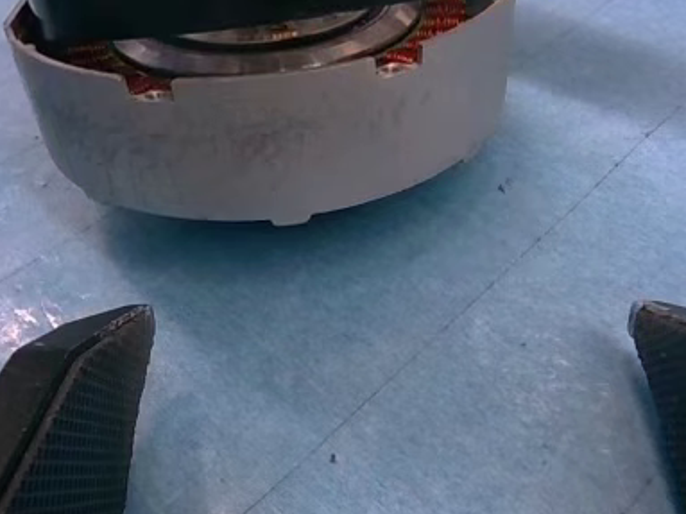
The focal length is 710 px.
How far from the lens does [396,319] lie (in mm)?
121

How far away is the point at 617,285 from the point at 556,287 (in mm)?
10

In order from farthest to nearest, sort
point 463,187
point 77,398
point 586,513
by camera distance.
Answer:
1. point 463,187
2. point 586,513
3. point 77,398

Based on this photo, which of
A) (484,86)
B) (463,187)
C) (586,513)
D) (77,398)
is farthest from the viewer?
(463,187)

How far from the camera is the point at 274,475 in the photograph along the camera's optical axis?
0.335ft

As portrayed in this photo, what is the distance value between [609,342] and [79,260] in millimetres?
97

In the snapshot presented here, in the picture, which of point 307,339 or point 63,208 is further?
point 63,208

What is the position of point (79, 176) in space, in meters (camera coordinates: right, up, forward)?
(-0.045, 0.014, 0.120)

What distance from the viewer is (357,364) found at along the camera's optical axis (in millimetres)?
115

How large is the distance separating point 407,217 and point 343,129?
3.5cm

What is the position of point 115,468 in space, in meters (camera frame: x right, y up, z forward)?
(-0.028, -0.026, 0.086)

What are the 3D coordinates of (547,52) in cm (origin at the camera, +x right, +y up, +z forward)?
(5.1, 5.1, 17.8)

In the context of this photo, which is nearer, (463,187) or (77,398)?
(77,398)

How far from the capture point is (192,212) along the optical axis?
0.115 m

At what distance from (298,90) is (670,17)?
5.16 inches

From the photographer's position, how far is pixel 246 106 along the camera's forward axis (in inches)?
4.06

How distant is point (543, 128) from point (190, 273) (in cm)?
8.3

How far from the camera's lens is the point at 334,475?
0.333ft

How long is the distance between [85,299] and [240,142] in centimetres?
4.6

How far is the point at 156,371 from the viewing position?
11.6 centimetres

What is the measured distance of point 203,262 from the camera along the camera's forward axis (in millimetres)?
133

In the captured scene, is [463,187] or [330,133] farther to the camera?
[463,187]

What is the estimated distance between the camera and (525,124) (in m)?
0.158
